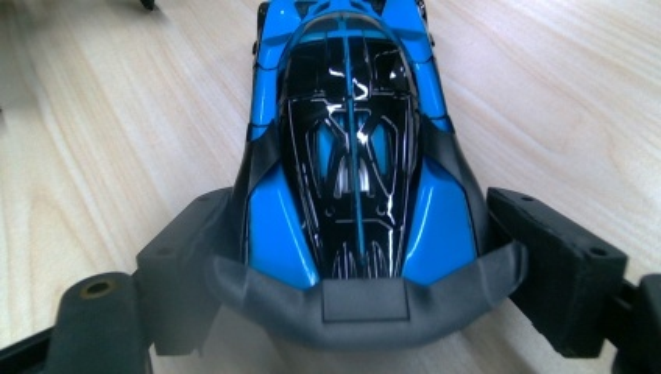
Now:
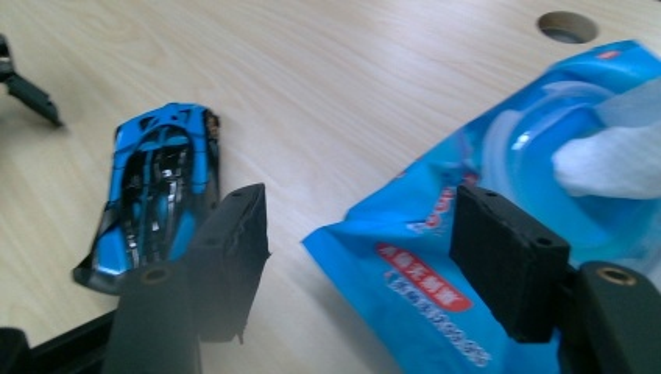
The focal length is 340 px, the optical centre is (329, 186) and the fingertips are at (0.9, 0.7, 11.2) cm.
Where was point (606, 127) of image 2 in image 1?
out of view
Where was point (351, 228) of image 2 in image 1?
out of view
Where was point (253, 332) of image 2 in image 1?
out of view
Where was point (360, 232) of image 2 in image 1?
out of view
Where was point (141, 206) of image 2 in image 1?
[338, 138]
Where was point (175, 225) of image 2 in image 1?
[410, 188]
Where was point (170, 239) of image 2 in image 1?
[404, 217]
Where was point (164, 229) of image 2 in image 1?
[384, 192]
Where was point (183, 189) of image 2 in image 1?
[417, 119]
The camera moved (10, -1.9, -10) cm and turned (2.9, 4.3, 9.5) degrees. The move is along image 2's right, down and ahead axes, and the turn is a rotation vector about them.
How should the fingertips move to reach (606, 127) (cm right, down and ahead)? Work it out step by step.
Match in image 1: out of view, so can't triangulate
Estimated depth: about 15.2 cm
Right of the camera = (x - centre x) * depth / focal length = (606 - 329) * 15.2 / 340 = 12.4 cm
Down from the camera = (y - centre y) * depth / focal length = (127 - 186) * 15.2 / 340 = -2.6 cm
Offset = (right, down, depth) - fingertips = (12.4, -2.6, 15.2) - (0.9, 0.7, 11.2) = (11.5, -3.3, 4.0) cm
Is that point where the fingertips would close? no
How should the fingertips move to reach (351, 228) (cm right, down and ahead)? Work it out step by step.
Match in image 1: out of view, so can't triangulate
Estimated depth: about 16.1 cm
Right of the camera = (x - centre x) * depth / focal length = (351 - 329) * 16.1 / 340 = 1.0 cm
Down from the camera = (y - centre y) * depth / focal length = (228 - 186) * 16.1 / 340 = 2.0 cm
Offset = (right, down, depth) - fingertips = (1.0, 2.0, 16.1) - (0.9, 0.7, 11.2) = (0.1, 1.3, 4.9) cm
Is that point where the fingertips would close? no
